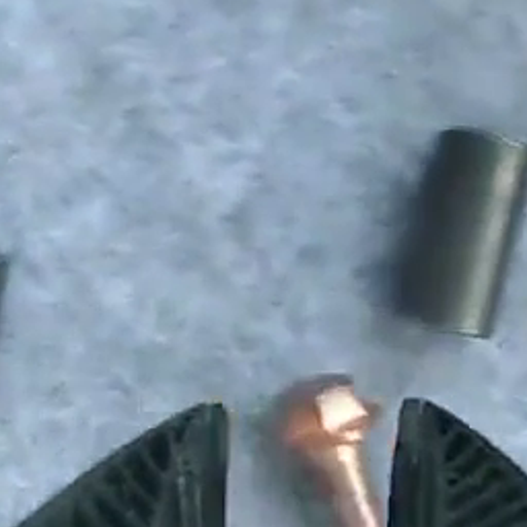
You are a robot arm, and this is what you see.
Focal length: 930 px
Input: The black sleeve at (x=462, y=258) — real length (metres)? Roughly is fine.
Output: It's about 0.04 m long.
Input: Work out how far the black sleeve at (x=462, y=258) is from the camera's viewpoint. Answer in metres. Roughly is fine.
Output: Close to 0.17 m.
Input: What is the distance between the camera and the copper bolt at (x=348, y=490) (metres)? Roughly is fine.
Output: It's 0.17 m away.
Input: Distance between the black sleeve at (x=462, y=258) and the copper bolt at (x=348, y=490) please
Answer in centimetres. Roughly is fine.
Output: I get 5 cm.
